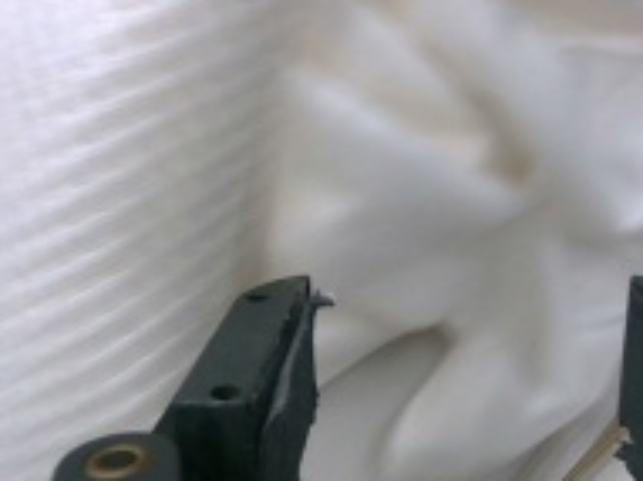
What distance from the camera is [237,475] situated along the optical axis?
7.2 centimetres

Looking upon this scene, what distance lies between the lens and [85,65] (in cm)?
9.1

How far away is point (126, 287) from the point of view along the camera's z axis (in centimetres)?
9.5

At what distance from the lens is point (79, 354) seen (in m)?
0.097

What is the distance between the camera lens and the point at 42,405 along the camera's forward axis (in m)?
0.098

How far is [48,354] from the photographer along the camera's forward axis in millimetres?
97

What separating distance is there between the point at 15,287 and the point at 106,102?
0.026 meters

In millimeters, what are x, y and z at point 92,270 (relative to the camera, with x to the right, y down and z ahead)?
(-28, 4, 94)

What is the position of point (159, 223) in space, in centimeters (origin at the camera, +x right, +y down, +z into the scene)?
(-2.0, -0.2, 9.5)

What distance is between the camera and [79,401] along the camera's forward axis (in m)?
0.098

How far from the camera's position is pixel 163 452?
67 mm

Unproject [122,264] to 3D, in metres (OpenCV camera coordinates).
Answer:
(-0.024, 0.003, 0.095)

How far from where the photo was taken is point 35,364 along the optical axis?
0.098 metres
